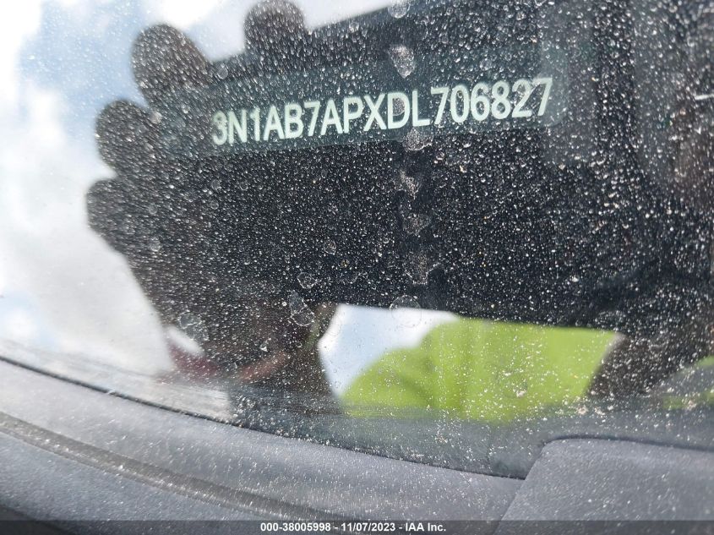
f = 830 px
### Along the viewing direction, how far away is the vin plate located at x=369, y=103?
Somewhere near 18.1 cm.

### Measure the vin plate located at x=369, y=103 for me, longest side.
Roughly 8.8 cm.

